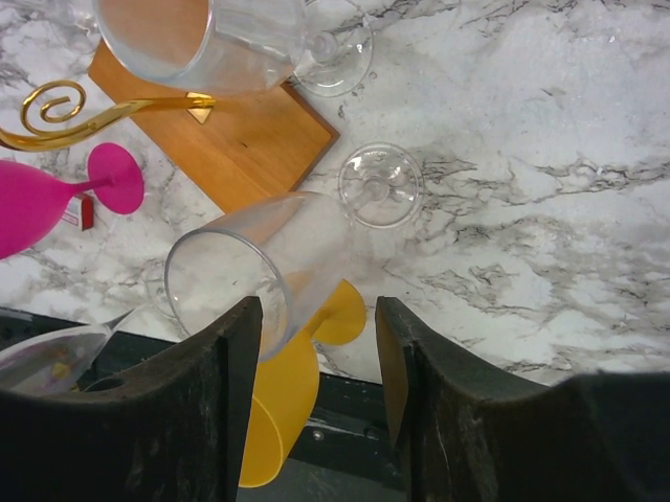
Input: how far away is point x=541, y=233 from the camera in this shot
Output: Around 29.8 cm
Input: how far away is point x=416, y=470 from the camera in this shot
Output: Around 8.4 cm
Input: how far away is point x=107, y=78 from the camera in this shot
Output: Around 36.1 cm
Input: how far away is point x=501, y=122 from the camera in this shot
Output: Around 28.3 cm
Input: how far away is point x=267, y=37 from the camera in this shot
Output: Around 18.0 cm
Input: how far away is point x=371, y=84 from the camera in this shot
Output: Around 30.5 cm
